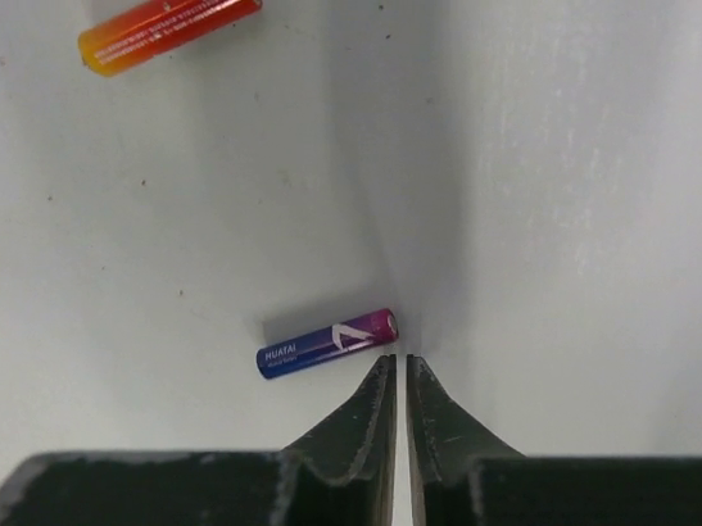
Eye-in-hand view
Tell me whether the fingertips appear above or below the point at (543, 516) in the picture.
Above.
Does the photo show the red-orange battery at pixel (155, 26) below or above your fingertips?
Above.
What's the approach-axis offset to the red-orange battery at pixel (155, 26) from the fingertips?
Approx. 4.1 centimeters.
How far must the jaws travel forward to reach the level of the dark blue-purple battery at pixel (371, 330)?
Approx. 0.6 centimeters.
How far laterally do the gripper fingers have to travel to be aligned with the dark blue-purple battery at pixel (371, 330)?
0.8 centimeters to the left.
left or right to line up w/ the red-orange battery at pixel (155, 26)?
Left.
